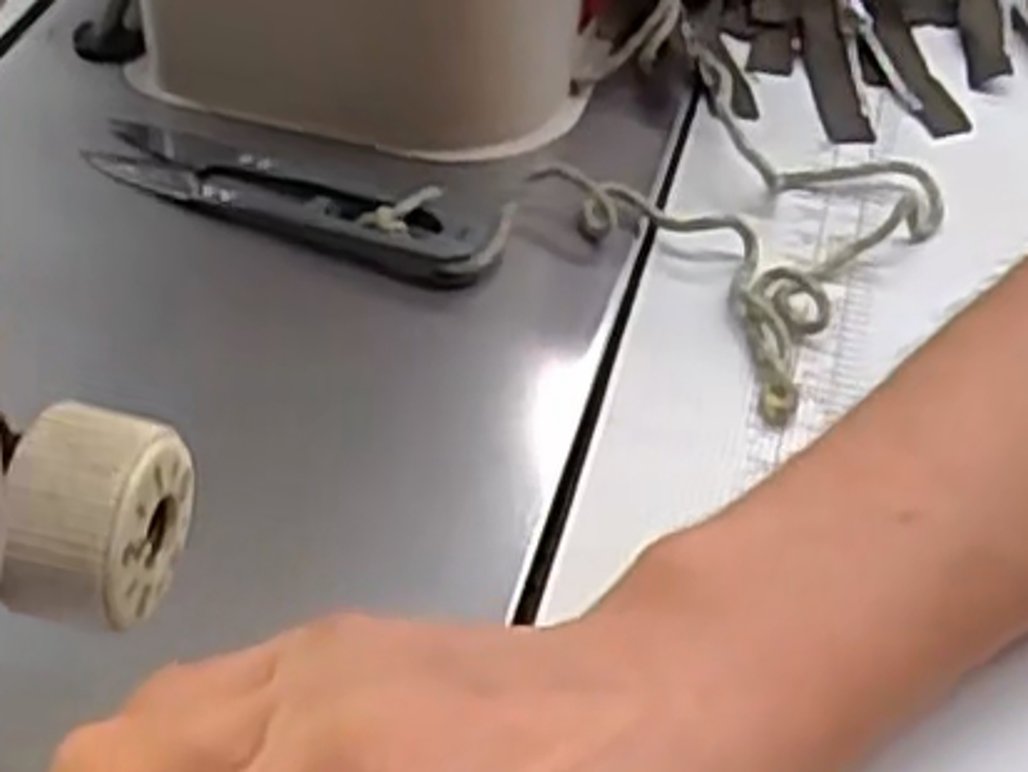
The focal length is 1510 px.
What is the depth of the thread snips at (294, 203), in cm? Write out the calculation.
Opposite edges: (112, 133), (498, 262)
True span: about 9.7 cm
Span in pixels = sqrt((498 - 112)^2 + (262 - 133)^2) = 407 px
Depth = focal length * true span / span in pixels = 1510 * 9.7 / 407 = 36.0 cm
